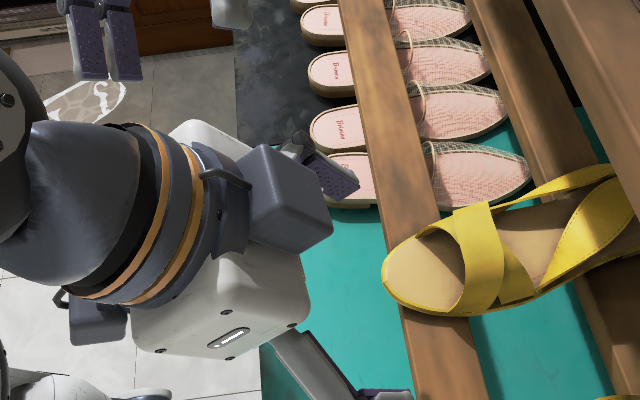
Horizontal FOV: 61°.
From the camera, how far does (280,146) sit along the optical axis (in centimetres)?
31.0

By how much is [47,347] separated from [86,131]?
150.3 centimetres

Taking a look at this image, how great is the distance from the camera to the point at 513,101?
0.501 m

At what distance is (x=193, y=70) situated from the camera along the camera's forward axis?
1.942m

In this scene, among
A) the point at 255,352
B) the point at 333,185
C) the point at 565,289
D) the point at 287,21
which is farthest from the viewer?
the point at 255,352

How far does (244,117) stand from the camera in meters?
0.717

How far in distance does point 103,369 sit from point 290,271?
1368mm

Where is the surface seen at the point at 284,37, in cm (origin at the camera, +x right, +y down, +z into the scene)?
(-5.1, -23.5, 79.1)

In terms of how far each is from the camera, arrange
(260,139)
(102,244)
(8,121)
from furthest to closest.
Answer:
(260,139) → (102,244) → (8,121)

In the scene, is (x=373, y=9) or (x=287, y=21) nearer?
(x=373, y=9)

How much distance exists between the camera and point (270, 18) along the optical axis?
814 mm

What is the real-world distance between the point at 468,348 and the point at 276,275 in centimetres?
23.0

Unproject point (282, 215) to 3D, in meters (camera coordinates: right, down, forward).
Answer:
(-0.013, 0.005, 0.194)

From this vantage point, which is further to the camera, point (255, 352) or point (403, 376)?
point (255, 352)

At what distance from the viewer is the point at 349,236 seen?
2.024 ft

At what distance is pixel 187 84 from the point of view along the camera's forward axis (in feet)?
6.261

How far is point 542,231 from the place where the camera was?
0.414 meters

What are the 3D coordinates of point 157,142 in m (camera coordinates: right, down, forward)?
(-0.054, -0.019, 0.181)

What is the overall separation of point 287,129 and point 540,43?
0.313 meters

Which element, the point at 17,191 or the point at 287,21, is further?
the point at 287,21

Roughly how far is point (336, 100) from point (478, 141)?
189 millimetres

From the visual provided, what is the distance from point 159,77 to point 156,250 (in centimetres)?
189.0

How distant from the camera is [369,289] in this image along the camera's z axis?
1.911ft
